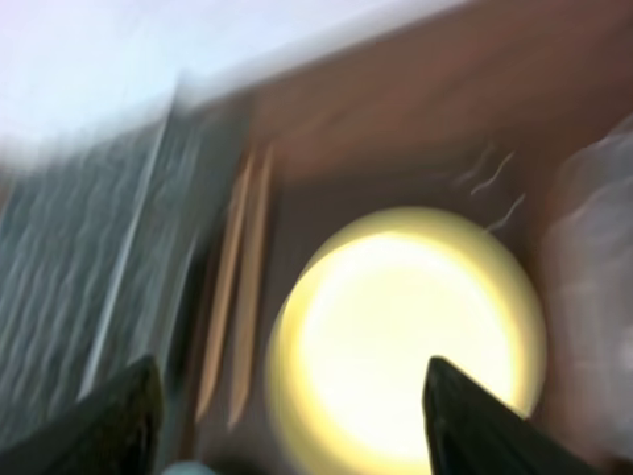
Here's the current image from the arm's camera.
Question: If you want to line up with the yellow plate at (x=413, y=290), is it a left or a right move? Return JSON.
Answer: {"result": "right"}

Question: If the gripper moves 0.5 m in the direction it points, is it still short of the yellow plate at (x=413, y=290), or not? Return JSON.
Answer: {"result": false}

